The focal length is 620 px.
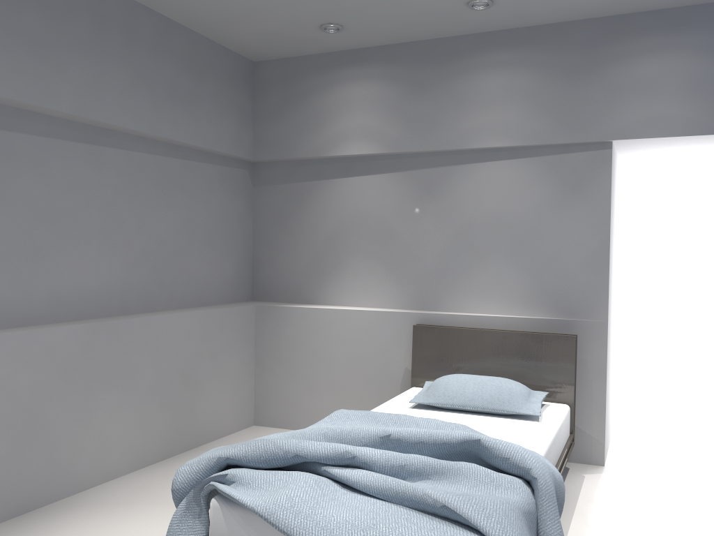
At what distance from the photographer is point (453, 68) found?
4.13 m

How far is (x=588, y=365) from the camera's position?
384 cm

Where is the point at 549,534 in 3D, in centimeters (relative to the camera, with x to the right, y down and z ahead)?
(66, 92, 214)

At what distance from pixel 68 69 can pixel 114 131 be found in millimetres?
507

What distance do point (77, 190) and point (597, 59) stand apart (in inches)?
124

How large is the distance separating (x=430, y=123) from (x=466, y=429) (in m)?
2.16

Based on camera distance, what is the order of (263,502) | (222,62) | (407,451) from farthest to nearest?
(222,62) > (407,451) > (263,502)

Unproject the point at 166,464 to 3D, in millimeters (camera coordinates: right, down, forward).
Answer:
(-1158, 1192, 3754)

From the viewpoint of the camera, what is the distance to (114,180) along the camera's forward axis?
3.65 m

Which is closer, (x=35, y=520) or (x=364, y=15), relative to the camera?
(x=35, y=520)

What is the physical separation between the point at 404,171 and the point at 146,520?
2.71 metres

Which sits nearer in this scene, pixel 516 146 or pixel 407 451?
pixel 407 451

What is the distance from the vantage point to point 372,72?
436 cm

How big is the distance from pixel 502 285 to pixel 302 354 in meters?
1.49

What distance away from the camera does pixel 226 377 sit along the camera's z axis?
170 inches

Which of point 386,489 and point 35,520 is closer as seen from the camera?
point 386,489

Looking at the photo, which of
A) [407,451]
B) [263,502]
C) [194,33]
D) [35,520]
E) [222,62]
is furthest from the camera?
[222,62]

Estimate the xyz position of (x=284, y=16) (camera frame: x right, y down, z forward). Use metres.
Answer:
(-0.45, -1.55, 3.82)

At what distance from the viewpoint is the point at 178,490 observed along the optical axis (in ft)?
7.58

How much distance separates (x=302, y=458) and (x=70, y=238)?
1.96 meters

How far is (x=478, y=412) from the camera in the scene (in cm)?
342

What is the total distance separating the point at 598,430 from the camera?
3.83m

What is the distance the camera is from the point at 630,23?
3689mm
